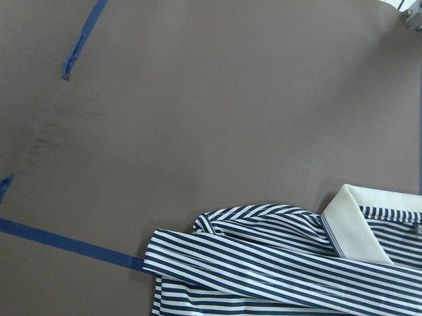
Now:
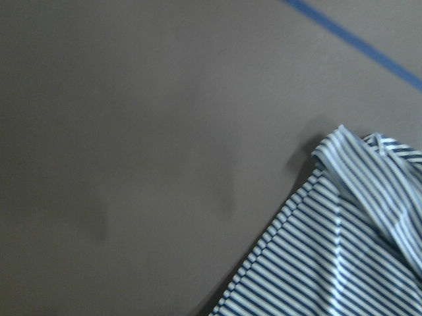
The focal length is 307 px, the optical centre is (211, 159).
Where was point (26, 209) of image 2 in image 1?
out of view
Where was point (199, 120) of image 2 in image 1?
out of view
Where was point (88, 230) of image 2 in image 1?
out of view
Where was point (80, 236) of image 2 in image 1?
out of view
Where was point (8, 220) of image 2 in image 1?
out of view
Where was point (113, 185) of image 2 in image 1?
out of view
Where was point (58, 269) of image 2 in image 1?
out of view
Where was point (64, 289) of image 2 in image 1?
out of view
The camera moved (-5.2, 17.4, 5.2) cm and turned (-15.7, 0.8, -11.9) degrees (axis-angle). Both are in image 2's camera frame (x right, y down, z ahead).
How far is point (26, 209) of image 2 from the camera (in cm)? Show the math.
Match in image 1: out of view, so can't triangulate
Estimated depth ≈ 19.2 cm
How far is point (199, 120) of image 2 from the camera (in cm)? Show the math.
Match in image 1: out of view, so can't triangulate
Estimated depth ≈ 21.7 cm
